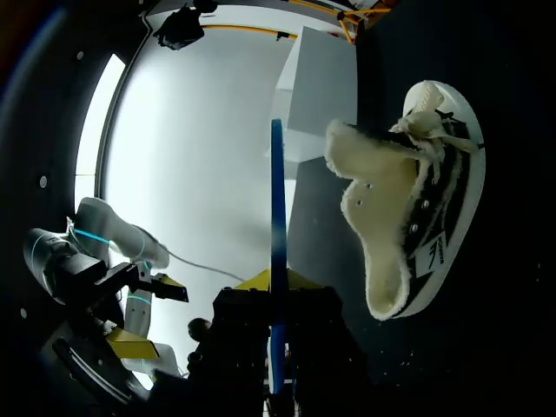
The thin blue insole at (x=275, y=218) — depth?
Roughly 10.3 centimeters

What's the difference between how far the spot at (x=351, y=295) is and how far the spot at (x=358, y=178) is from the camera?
Roughly 12.0 centimeters

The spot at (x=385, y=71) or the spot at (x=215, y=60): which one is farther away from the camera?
The spot at (x=215, y=60)

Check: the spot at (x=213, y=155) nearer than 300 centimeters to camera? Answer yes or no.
Yes

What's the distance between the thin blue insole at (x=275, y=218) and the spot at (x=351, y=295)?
Roughly 26.0 centimeters

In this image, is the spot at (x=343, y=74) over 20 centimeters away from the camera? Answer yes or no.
Yes

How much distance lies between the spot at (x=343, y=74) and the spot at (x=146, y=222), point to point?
Roughly 176.3 centimeters

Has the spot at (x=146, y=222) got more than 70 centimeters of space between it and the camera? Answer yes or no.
Yes

